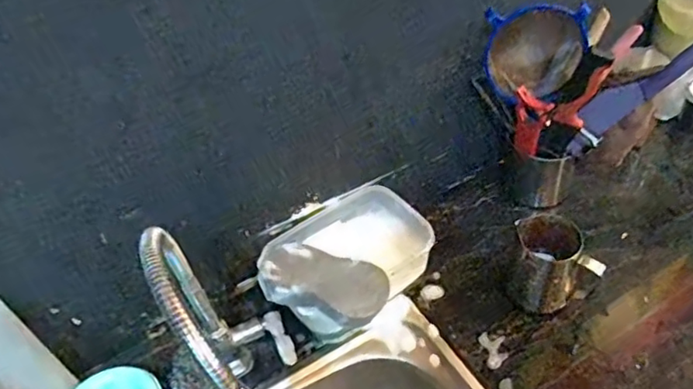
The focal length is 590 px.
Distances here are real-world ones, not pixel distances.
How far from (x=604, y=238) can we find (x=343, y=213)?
1.230ft

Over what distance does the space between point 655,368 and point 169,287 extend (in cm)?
57.4

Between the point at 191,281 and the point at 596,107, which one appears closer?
the point at 191,281

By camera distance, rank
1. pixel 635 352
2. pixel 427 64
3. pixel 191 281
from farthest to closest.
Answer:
pixel 427 64, pixel 635 352, pixel 191 281

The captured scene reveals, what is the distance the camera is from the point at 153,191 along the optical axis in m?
0.759

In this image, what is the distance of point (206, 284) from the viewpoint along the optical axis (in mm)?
786

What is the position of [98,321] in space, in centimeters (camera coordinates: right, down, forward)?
(-28.3, 15.3, 74.0)

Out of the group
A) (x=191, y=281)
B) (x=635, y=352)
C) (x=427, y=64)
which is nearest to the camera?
(x=191, y=281)

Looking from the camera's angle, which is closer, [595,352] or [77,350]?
[595,352]

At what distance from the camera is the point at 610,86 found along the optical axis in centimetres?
71.5

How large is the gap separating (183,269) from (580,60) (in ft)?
1.878

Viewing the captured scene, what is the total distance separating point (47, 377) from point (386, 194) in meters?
0.438

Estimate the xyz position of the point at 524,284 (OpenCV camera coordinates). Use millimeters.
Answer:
(234, 118, 735)

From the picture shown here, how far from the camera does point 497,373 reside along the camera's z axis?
0.670m

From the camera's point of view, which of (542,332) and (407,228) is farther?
(407,228)

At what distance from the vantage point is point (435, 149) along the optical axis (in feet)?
2.798

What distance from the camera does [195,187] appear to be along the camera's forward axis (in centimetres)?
77.0

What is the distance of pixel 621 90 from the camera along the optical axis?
2.344 ft

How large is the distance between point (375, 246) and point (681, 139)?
1.899 ft

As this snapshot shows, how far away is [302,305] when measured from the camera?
667mm

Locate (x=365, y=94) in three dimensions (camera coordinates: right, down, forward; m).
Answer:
(0.030, -0.131, 0.809)

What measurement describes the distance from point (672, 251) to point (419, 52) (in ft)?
1.491

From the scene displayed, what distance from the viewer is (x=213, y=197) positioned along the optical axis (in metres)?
0.776
